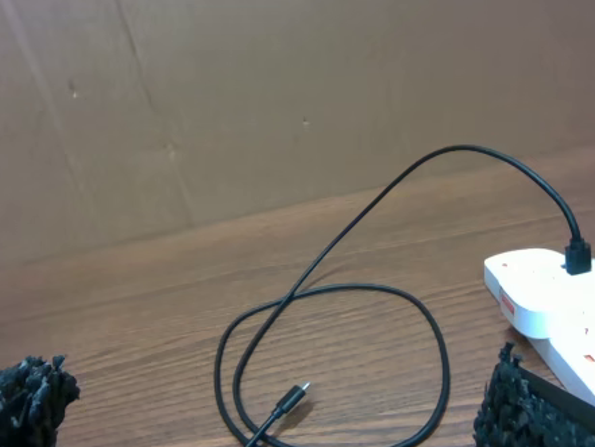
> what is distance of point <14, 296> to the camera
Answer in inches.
22.6 inches
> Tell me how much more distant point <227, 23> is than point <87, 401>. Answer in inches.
6.8 inches
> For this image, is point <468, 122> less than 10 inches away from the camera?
no
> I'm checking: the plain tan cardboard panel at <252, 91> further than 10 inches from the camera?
yes
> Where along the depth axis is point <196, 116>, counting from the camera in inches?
23.1 inches
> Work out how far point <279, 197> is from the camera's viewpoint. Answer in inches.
25.0 inches
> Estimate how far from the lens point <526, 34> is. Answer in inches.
21.7 inches
